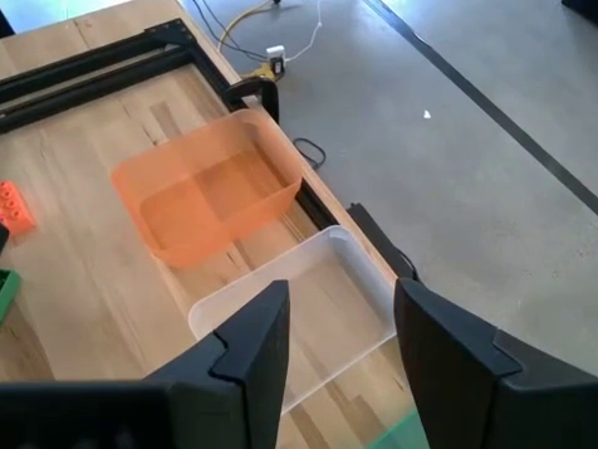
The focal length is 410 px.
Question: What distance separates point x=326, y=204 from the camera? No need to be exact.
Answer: around 0.50m

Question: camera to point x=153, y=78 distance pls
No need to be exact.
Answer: around 0.60m

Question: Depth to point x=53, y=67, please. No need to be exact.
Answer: around 0.58m

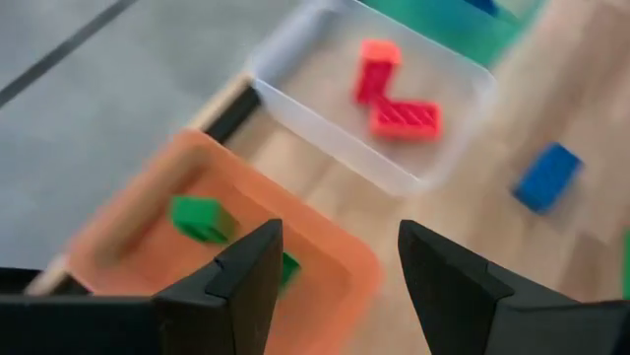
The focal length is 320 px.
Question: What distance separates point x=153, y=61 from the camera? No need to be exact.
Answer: around 1.16m

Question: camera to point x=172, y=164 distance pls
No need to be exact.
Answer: around 0.25m

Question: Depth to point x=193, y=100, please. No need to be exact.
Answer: around 1.10m

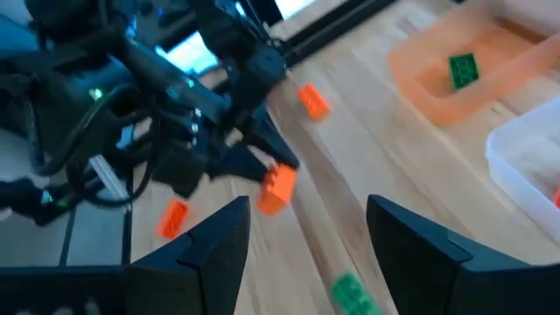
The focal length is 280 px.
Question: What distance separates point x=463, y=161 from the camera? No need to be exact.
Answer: around 0.35m

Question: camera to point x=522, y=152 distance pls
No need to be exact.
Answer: around 0.33m

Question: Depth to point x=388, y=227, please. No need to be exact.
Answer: around 0.09m

